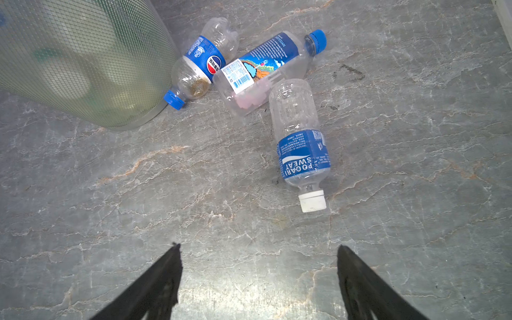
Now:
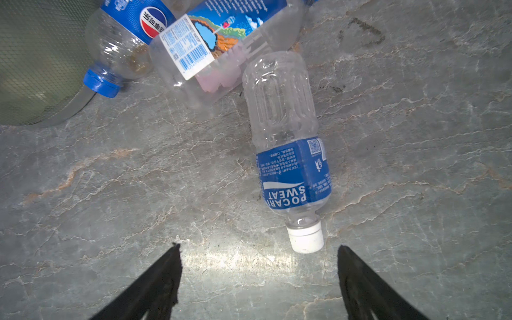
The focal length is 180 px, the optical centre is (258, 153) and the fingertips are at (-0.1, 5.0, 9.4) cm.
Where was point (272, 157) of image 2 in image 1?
[289, 140]
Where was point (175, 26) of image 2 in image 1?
[231, 64]
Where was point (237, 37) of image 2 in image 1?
[269, 71]
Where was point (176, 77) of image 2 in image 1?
[229, 92]
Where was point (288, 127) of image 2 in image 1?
[299, 121]
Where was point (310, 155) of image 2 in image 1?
[314, 138]
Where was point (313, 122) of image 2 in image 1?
[316, 121]
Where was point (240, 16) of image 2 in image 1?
[271, 60]
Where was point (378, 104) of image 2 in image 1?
[363, 117]
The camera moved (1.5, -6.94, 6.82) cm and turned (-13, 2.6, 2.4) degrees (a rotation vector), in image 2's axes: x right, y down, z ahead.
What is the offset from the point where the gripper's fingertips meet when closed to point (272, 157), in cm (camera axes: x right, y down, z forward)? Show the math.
Match in image 1: (289, 140)
Lens distortion: small
Corrected for the turn = (289, 140) rotated by (13, -2.6, -2.4) degrees = (280, 97)
Shift in y = 97 - 157 = -60 px
Pixels from centre = 97 - 153 = -56 px
Depth = (focal length * move down - pixels from centre * move ahead) / shift = (180 * (-6.94) - (-56) * 6.82) / (-60) = (-1249.2 - (-381.92)) / (-60) = -867.28 / (-60) = 14.5 cm
Right of the camera = (x - centre x) * depth / focal length = (272 - 258) * 14.5 / 180 = 1.1 cm
Down from the camera = (y - centre y) * depth / focal length = (157 - 153) * 14.5 / 180 = 0.3 cm
Offset = (right, down, depth) - fingertips = (1.1, 0.3, 14.5) - (-0.1, 5.0, 9.4) = (1.2, -4.7, 5.1) cm
Between the fingers? no
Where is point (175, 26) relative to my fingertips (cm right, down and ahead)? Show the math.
Match in image 1: (231, 64)
Lens distortion: small
Corrected for the turn = (231, 64) rotated by (13, -2.6, -2.4) degrees = (212, 6)
Shift in x = 212 - 175 = 37 px
Pixels from centre = 212 - 258 = -46 px
Depth = (focal length * move right - pixels from centre * move ahead) / shift = (180 * 1.5 - (-46) * 6.82) / 37 = (270 - (-313.72)) / 37 = 583.72 / 37 = 15.8 cm
Right of the camera ~ -7.3 cm
Down from the camera ~ -10.5 cm
Offset = (right, down, depth) - fingertips = (-7.3, -10.5, 15.8) - (-0.1, 5.0, 9.4) = (-7.2, -15.5, 6.4) cm
Between the fingers? no
